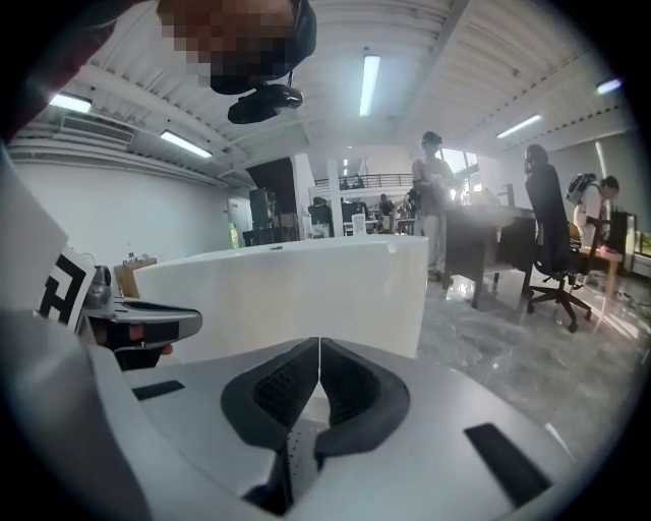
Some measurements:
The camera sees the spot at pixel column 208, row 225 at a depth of 3.8 metres.
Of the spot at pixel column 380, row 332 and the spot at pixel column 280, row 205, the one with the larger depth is the spot at pixel column 280, row 205.
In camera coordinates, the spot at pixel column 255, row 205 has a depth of 3.7 metres.
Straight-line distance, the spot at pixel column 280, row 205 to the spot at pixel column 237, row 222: 1.9 metres.
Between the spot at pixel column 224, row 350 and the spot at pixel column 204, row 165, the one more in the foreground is the spot at pixel column 224, row 350.
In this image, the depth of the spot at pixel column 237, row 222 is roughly 5.1 metres.
